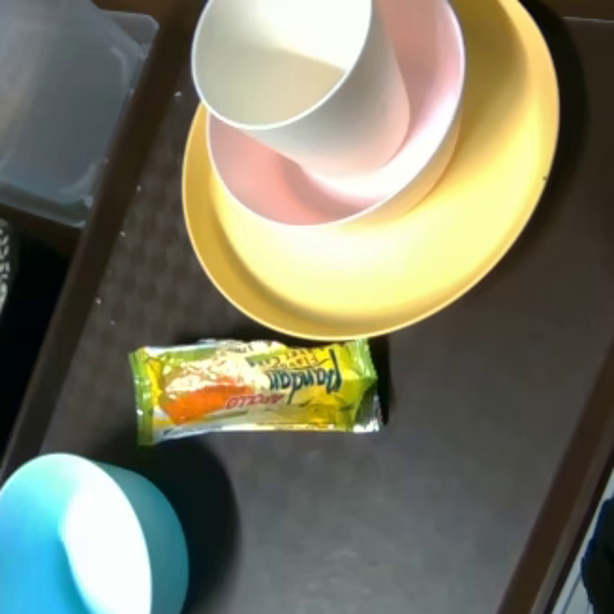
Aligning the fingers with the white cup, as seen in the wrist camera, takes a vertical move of 7.1cm up.
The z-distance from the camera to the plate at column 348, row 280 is 29.3cm.
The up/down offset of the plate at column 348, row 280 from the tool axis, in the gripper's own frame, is 2.7cm down.
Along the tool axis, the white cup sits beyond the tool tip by 18.1cm.
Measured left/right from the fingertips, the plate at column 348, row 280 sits 3.2cm to the right.
